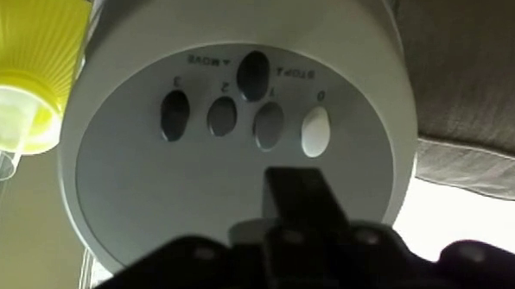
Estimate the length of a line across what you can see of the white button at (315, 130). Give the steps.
Physical size ~ 1.9 cm
Edge pixels: (315, 107), (315, 157)
Size in pixels = 157 - 107 = 50 px
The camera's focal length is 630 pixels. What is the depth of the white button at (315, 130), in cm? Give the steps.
Depth = focal length * physical size / size in pixels = 630 * 1.9 / 50 = 23.9 cm
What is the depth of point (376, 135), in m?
0.242
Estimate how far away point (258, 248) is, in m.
0.132
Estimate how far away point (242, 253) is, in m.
0.129
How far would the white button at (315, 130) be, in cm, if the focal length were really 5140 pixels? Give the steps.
Depth = focal length * physical size / size in pixels = 5140 * 1.9 / 50 = 195.3 cm
